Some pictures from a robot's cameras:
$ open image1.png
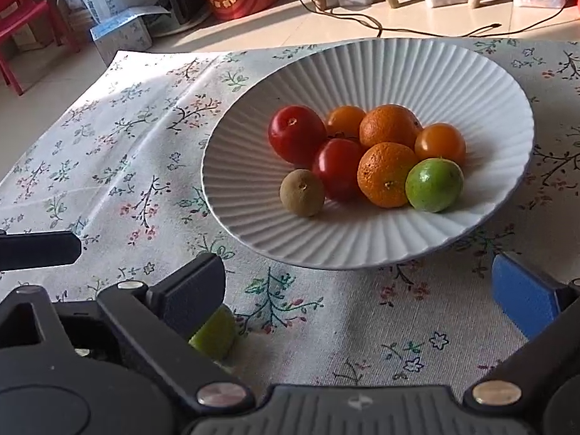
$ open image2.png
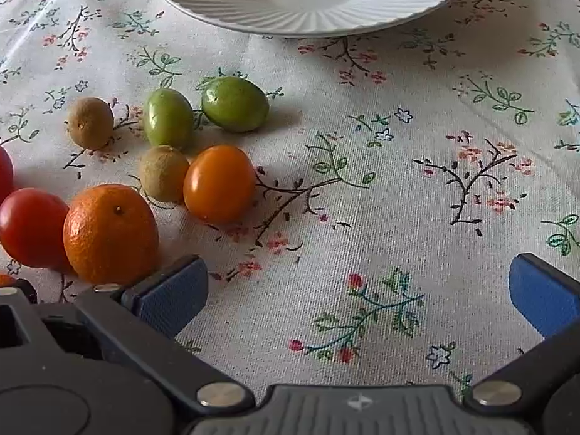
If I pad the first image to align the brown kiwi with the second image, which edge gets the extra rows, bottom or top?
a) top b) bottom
b)

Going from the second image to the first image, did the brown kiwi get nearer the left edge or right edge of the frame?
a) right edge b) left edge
a)

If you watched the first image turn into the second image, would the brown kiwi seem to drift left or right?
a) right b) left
b)

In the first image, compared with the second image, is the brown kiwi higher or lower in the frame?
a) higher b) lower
b)

